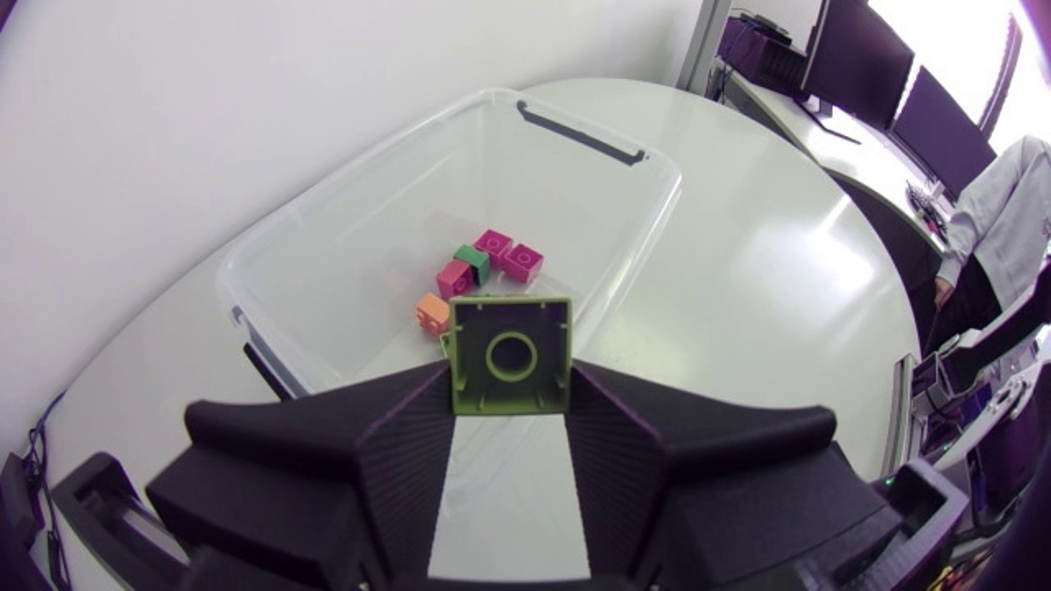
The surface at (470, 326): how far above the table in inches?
9.0 inches
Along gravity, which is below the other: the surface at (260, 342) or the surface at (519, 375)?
the surface at (260, 342)
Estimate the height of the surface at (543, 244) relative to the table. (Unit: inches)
1.0 inches
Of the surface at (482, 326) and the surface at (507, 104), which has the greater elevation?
the surface at (482, 326)
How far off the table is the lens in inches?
12.6 inches
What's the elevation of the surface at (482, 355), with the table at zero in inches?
8.9 inches
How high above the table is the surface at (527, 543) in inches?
0.0 inches
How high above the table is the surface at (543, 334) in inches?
9.0 inches
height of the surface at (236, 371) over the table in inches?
0.0 inches
